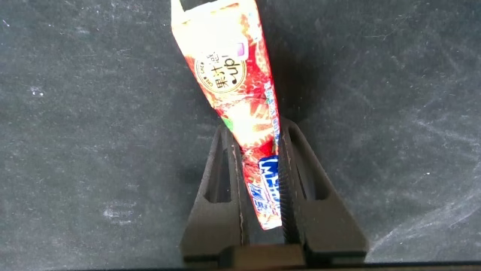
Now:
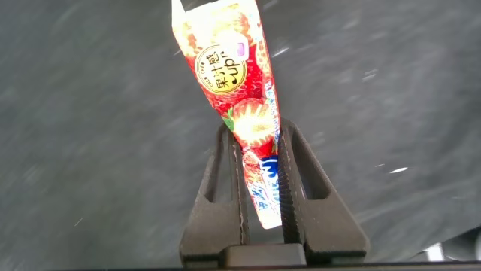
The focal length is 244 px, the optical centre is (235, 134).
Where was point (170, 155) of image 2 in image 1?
[382, 158]
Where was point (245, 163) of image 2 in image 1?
moved
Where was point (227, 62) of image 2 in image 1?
moved
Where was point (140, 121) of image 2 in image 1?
[390, 101]
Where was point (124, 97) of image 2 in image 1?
[403, 58]
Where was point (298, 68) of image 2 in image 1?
out of view
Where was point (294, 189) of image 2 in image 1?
on the gripper
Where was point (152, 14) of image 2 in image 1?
out of view
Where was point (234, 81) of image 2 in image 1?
moved
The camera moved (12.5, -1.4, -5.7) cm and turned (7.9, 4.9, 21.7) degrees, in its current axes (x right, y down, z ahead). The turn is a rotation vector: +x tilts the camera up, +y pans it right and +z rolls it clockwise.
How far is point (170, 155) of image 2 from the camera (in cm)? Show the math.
Same point in image 1: (382, 158)
Lens distortion: small
With the camera's turn undone = (382, 158) rotated by (-7.9, -4.9, -21.7) degrees = (361, 139)
Shift in x = 361 - 170 = 191 px
Pixels from centre = 361 - 235 = 126 px
Depth = (focal length * move right - pixels from centre * move ahead) / shift = (244 * 12.5 - 126 * (-5.7)) / 191 = (3050 - (-718.2)) / 191 = 3768.2 / 191 = 19.7 cm
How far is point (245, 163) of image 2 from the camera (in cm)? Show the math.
Same point in image 1: it moved, so can't triangulate
Estimated depth: about 10.5 cm
